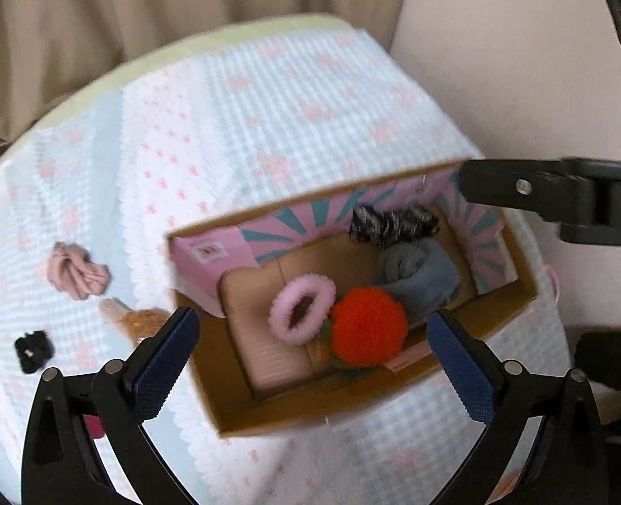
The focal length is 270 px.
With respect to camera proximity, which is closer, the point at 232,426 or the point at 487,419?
the point at 487,419

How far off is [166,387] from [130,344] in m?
0.21

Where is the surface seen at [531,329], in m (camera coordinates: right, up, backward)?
(0.274, -0.100, -0.238)

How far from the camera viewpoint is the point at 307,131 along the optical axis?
1.038 feet

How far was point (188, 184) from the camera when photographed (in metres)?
0.29

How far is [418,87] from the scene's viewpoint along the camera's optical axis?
0.36 meters

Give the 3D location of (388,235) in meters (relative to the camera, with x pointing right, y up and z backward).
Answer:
(0.070, 0.015, -0.237)

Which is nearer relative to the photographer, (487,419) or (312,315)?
(487,419)

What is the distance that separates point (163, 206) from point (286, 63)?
0.30 m

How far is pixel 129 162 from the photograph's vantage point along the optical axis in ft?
0.98

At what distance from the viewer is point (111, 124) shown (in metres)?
0.32

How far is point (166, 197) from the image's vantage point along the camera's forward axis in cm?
28.3

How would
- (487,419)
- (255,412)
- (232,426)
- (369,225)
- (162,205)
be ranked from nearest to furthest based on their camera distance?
(487,419)
(232,426)
(255,412)
(369,225)
(162,205)

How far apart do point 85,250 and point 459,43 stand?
2.634 ft

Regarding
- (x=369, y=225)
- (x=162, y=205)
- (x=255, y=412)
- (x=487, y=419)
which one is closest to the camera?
(x=487, y=419)

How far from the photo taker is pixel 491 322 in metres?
0.18

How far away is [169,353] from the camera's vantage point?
0.08 m

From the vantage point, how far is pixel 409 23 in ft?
1.62

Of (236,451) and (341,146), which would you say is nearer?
(236,451)

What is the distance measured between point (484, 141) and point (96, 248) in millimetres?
761

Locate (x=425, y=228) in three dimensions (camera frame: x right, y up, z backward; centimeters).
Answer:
(10.8, 2.2, -23.7)

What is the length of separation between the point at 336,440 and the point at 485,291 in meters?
0.22

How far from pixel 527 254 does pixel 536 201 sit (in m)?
0.29
